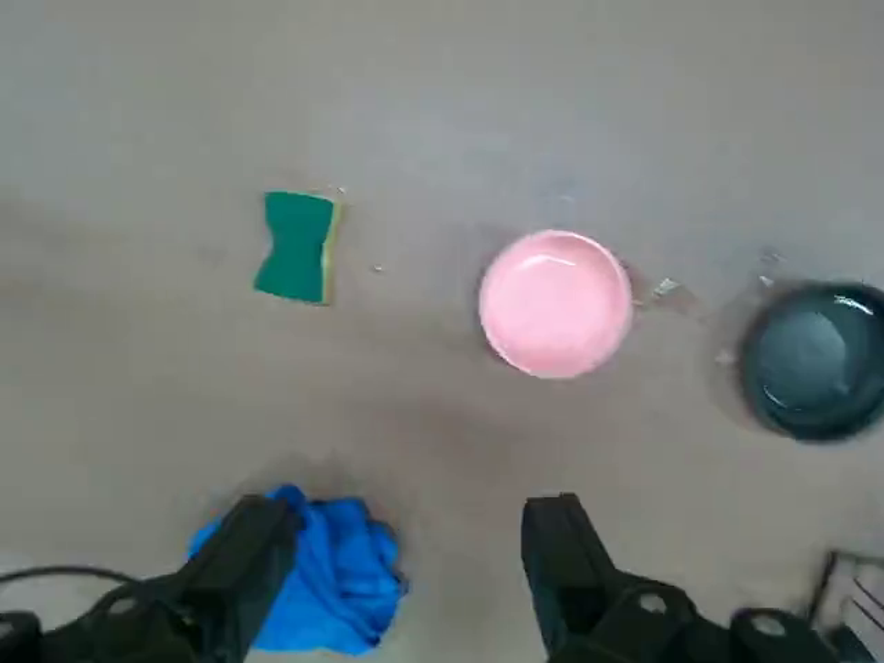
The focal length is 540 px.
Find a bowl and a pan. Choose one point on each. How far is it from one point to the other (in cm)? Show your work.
Bowl: pixel (555, 303), depth ≈ 52.5 cm
Pan: pixel (815, 359), depth ≈ 54.2 cm
Gap across the image ≈ 27.7 cm
Depth gap = 54.2 − 52.5 = 1.7 cm
Straight-line distance = √(gap across the image² + depth gap²) = √(27.7² + 1.7²) = 27.8 cm
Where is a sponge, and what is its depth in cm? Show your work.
Pixel: (297, 247)
Edges: (291, 299), (304, 192)
Size in pixels = √((304 − 291)² + (299 − 192)²) = 108 px
Physical size ≈ 10.5 cm
Distance from the camera = focal length × physical size / size in pixels = 540 × 10.5 / 108 = 52.5 cm
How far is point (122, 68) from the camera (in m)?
0.51
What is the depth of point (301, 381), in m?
0.57
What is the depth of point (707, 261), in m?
0.53
